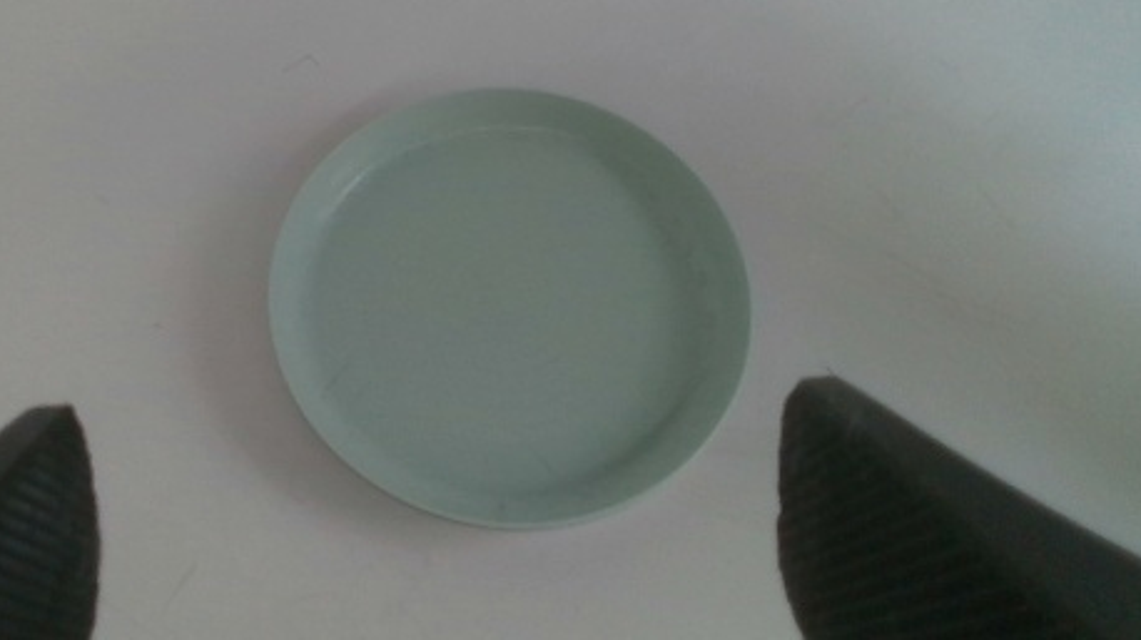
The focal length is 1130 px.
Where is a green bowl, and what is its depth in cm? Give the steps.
Location: (511, 305)
Edges: (270, 308), (748, 308)
Span in pixels = 748 - 270 = 478 px
Physical span ≈ 19.4 cm
Depth = focal length * physical span / span in pixels = 1130 * 19.4 / 478 = 45.9 cm
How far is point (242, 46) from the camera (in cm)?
55.5
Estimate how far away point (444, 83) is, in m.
0.541
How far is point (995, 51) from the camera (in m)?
0.543
